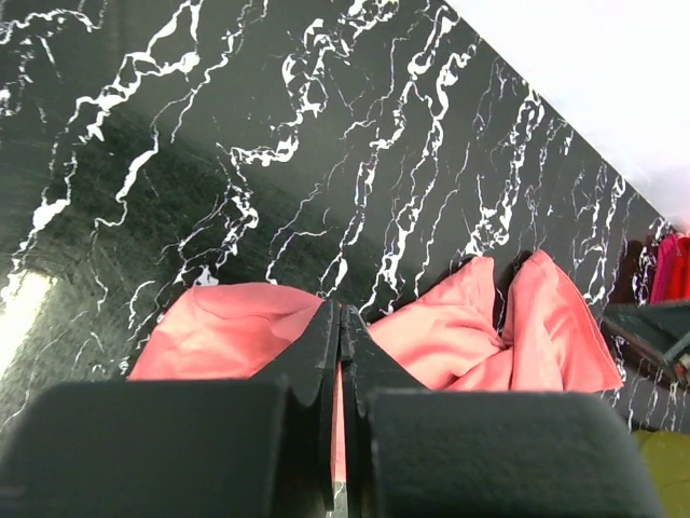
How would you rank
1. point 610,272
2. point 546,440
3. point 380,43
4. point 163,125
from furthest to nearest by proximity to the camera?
1. point 610,272
2. point 380,43
3. point 163,125
4. point 546,440

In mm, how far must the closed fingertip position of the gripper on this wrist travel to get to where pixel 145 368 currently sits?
215

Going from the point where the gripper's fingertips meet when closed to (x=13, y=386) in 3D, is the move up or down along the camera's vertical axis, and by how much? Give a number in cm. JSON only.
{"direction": "down", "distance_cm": 6.6}

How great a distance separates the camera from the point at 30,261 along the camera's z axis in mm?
294

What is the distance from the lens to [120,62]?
322 millimetres

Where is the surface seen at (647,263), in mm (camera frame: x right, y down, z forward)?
(484, 1, 669)

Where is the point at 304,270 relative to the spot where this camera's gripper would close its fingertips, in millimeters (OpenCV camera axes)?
(-37, -13, 242)

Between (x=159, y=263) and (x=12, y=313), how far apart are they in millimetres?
100

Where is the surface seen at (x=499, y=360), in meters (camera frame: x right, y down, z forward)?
(0.170, 0.109, 0.465)

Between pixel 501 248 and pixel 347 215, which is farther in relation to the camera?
pixel 501 248

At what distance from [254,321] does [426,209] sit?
236 millimetres

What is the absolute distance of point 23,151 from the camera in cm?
29.3

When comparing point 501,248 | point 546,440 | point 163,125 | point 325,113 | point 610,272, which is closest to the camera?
point 546,440

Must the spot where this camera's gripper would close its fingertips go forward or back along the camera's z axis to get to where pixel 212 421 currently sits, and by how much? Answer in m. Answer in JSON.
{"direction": "back", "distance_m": 0.117}

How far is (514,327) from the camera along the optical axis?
49.2 cm

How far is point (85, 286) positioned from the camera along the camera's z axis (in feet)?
1.014

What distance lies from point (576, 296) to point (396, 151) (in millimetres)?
293

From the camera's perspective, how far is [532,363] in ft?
1.582

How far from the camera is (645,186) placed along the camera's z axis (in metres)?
0.640

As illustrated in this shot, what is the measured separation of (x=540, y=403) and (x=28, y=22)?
1.315ft

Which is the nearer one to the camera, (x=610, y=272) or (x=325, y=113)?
(x=325, y=113)

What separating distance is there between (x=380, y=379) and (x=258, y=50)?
1.220ft

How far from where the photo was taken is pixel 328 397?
7.4 cm

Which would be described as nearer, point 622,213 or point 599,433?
point 599,433

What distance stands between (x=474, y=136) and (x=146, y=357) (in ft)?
1.366

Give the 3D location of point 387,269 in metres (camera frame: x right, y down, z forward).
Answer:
(0.042, 0.006, 0.435)

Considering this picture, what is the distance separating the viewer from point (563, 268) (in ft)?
1.866
